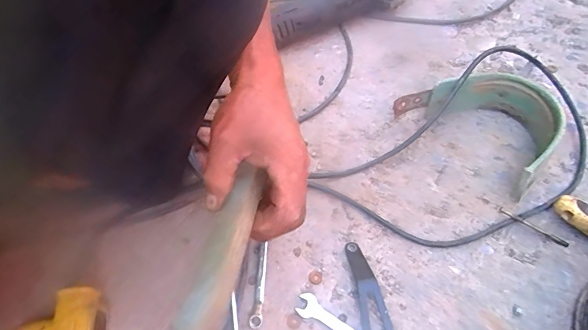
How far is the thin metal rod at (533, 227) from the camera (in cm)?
48.5
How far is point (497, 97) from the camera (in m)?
0.496
